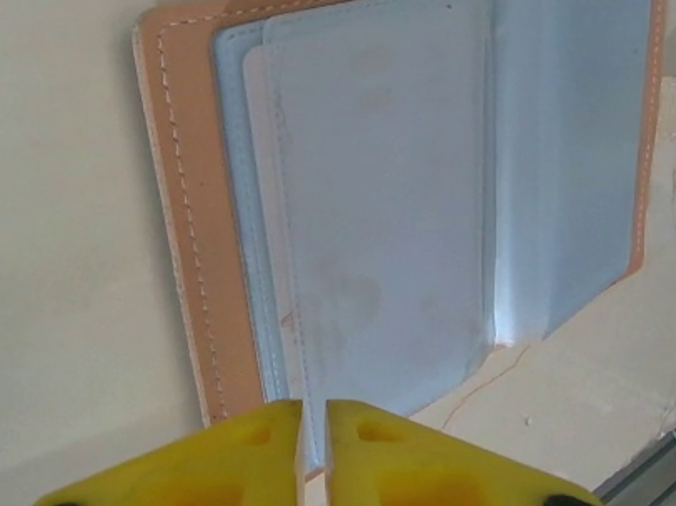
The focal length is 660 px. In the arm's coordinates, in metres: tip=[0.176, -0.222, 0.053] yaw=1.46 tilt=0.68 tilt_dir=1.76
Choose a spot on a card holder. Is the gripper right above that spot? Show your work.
Card holder: at (437, 190)
Where the gripper would land: (203, 346)
Gap right in the picture ~ 0.055 m
Gap up in the picture ~ 0.020 m
Picture right, in the arm's axes = (cos(yaw), sin(yaw)) = (cos(1.46), sin(1.46)) = (0.111, 0.994)
Picture up, in the arm's axes = (-sin(yaw), cos(yaw)) = (-0.994, 0.111)
Move = gap right * picture right + gap up * picture up = 0.055 * (0.111, 0.994) + 0.020 * (-0.994, 0.111) = (-0.014, 0.057) m
Goal = tip + move = (0.176, -0.222) + (-0.014, 0.057) = (0.162, -0.165) m
Length of the move = sqrt((-0.014)**2 + 0.057**2) = 0.059 m
Lined up (within 0.02 m)? 0.059 >= 0.02, so no
